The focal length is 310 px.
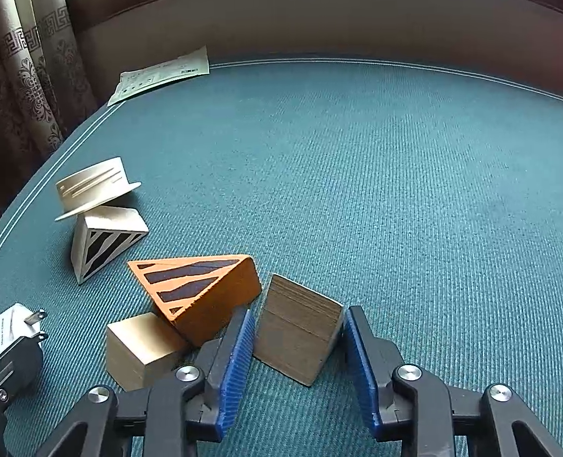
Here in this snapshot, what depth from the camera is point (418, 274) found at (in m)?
0.14

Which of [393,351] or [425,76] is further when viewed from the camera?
[425,76]

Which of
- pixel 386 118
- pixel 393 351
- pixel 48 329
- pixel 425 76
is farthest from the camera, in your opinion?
pixel 425 76

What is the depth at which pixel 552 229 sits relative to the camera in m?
0.14

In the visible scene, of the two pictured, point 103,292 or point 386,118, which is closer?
point 103,292

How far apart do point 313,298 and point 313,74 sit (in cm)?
28.0

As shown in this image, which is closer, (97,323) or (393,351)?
(393,351)

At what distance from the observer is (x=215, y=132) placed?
0.25 meters

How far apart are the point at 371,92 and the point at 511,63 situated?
0.27 meters

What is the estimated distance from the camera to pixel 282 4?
0.36 m

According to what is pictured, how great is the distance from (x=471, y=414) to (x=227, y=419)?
2.57 inches

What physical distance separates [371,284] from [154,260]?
0.321ft

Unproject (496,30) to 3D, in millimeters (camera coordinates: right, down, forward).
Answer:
(294, -282, 288)

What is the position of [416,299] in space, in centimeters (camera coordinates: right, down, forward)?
(6.2, 3.2, 12.9)

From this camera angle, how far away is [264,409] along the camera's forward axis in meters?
0.11

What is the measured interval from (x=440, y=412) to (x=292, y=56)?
404 millimetres

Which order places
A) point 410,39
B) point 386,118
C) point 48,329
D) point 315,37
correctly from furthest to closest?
1. point 315,37
2. point 410,39
3. point 386,118
4. point 48,329

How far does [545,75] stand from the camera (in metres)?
0.29

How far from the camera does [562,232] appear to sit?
13.5 cm

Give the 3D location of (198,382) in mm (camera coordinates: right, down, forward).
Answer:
(-23, 42, 75)

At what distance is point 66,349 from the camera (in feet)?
0.43

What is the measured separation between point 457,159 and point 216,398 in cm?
20.6

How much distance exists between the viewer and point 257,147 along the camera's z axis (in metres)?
0.22
